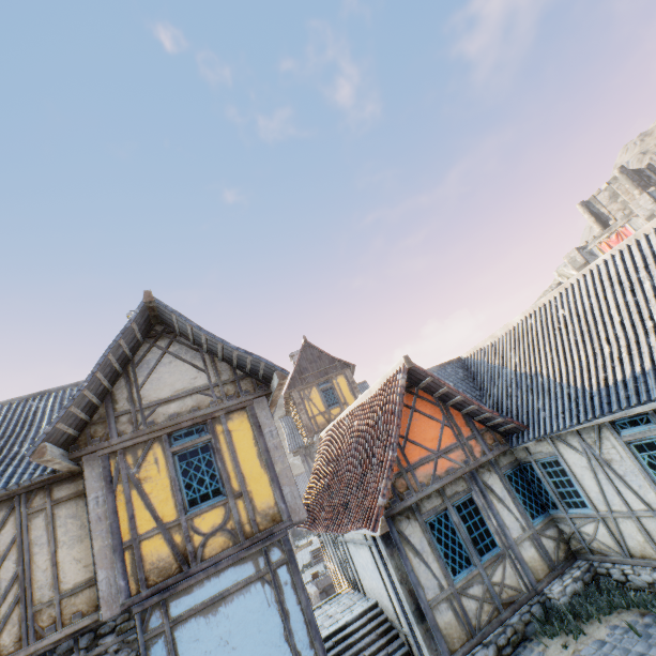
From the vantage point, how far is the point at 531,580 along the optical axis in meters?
8.11

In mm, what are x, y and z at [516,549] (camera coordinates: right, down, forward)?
(4545, 5361, 8356)

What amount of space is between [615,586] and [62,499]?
12.1 m

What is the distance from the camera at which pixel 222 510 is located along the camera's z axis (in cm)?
751

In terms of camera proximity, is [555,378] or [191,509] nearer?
[191,509]

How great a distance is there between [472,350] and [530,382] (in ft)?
11.5

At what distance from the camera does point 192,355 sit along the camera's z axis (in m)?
8.92

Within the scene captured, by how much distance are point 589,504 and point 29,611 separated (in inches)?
471

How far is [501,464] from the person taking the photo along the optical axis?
936cm

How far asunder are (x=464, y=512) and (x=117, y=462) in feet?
26.8

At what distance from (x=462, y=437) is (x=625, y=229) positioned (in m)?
37.0

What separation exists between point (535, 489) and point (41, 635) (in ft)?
37.5

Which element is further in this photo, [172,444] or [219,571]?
[172,444]

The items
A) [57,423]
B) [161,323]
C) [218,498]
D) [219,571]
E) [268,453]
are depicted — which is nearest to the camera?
[57,423]

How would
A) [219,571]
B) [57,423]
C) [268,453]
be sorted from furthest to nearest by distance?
[268,453] > [219,571] > [57,423]

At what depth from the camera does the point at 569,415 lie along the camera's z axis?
761cm

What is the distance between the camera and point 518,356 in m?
10.1

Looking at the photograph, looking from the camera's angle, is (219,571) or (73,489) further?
(73,489)

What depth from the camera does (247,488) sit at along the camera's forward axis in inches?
309

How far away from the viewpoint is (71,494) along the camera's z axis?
25.1 feet

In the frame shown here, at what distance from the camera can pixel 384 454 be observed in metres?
7.93

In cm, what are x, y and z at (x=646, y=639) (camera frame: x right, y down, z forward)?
(559, 547, 609)

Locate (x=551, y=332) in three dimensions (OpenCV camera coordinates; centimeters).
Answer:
(594, 12, 911)
